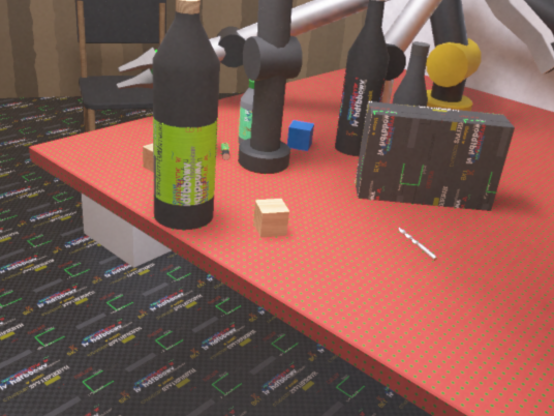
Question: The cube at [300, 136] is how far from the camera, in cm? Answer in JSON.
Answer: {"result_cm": 115.4}

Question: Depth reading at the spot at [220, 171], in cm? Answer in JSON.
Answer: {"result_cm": 105.2}

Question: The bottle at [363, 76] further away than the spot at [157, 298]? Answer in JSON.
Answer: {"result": false}

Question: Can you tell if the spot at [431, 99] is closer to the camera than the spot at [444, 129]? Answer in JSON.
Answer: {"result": false}

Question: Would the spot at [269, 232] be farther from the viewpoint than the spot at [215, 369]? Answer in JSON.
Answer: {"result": false}

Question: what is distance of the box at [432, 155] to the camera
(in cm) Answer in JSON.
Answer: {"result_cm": 96.4}

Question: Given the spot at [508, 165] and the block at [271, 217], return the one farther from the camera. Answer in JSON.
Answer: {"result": "spot at [508, 165]"}

